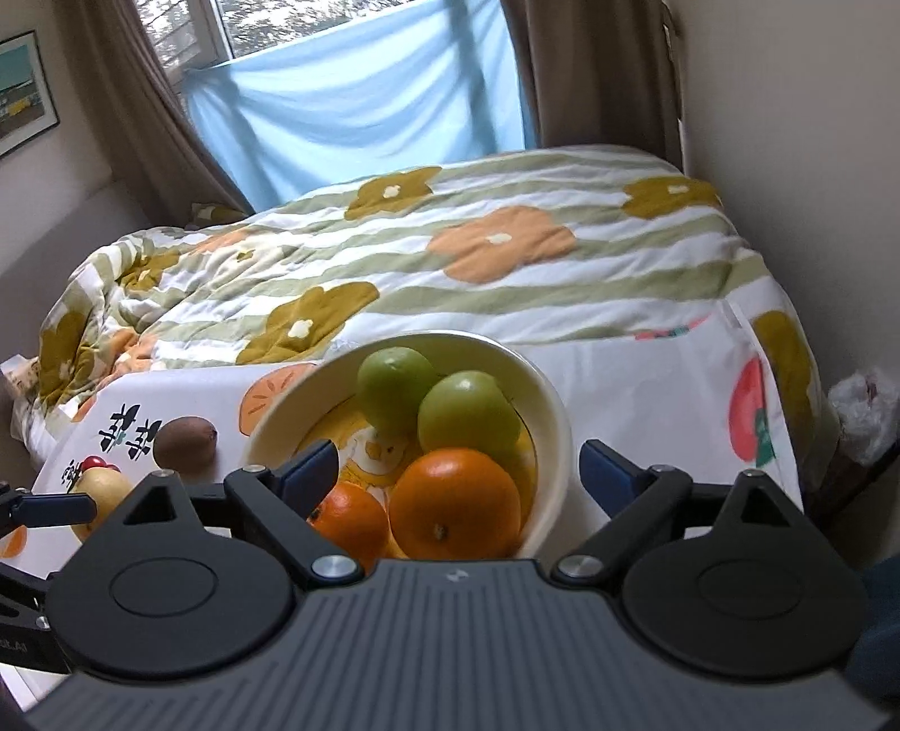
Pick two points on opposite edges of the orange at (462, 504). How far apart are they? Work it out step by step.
Real span ≈ 5.9 cm
Opposite edges: (388, 504), (520, 504)
Span in the image = 520 - 388 = 132 px
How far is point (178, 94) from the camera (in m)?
1.234
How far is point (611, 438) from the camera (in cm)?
23.7
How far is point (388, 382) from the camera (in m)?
0.248
